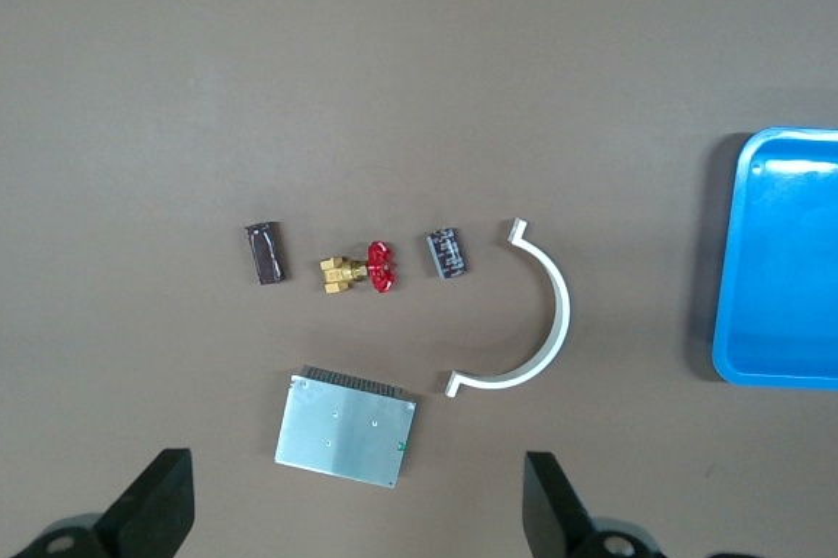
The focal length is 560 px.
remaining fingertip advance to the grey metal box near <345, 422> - 404 mm.
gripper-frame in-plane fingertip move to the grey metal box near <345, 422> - Left: 39 mm, down: 131 mm.
